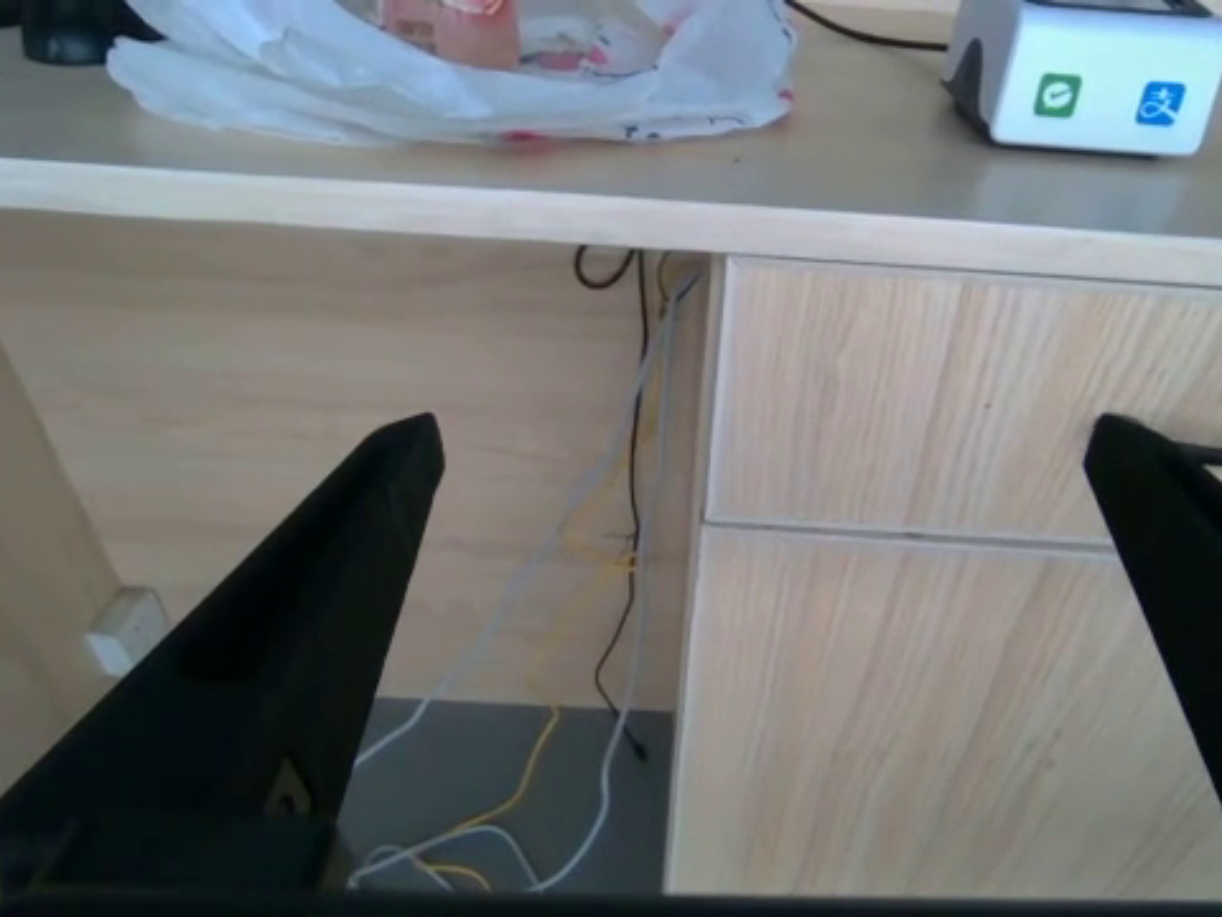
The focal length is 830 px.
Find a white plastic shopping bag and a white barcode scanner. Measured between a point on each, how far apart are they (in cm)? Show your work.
White plastic shopping bag: pixel (283, 67), depth ≈ 29.6 cm
White barcode scanner: pixel (1080, 75), depth ≈ 36.0 cm
Difference in the image plane ≈ 32.0 cm
Depth difference = 36.0 − 29.6 = 6.4 cm
Distance = √(difference in the image plane² + depth difference²) = √(32.0² + 6.4²) = 32.6 cm
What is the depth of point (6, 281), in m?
0.90
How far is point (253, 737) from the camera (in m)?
0.07
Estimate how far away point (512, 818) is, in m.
1.16
